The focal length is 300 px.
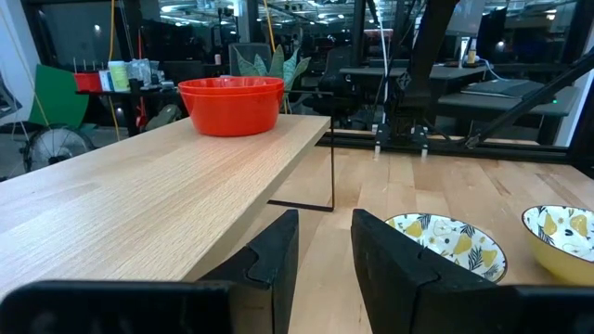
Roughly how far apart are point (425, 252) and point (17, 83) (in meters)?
4.299

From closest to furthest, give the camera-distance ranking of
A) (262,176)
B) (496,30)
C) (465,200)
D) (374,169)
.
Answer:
(262,176), (465,200), (374,169), (496,30)

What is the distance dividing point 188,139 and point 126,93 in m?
2.828

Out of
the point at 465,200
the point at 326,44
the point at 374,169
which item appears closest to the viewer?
the point at 465,200

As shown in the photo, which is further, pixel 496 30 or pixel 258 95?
pixel 496 30

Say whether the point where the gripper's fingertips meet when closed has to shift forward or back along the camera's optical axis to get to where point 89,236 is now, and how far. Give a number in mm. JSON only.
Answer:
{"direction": "forward", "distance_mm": 58}

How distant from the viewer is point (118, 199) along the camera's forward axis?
20.6 centimetres

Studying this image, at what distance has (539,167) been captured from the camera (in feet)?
2.126

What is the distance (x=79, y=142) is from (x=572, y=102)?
124.25 inches

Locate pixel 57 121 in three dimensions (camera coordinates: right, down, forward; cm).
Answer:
(-239.9, -48.6, 293.9)

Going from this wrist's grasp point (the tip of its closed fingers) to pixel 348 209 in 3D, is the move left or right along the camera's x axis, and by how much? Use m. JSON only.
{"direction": "right", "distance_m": 0.069}

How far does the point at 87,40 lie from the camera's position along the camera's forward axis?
3.104 meters

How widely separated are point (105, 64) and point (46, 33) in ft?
3.303

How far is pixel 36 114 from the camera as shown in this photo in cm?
301.0

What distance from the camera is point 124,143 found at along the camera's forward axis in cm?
32.6

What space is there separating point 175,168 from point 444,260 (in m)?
0.236

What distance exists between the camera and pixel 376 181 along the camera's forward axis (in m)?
0.585

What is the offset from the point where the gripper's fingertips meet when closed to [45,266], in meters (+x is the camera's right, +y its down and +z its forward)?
(-0.133, 0.028, 0.034)

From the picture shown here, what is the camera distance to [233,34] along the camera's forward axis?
327.6 cm

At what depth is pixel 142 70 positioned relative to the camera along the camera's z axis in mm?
2716

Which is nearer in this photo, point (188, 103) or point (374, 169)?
point (188, 103)

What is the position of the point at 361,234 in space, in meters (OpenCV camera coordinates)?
(0.019, 0.019, 0.091)

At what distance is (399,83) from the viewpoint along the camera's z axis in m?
0.673

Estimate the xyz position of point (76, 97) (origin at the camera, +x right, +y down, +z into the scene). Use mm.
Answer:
(-2170, -704, 2891)

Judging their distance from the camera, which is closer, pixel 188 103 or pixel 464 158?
pixel 188 103

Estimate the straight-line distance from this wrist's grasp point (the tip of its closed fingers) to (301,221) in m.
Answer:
0.351

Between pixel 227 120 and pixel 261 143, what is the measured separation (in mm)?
46
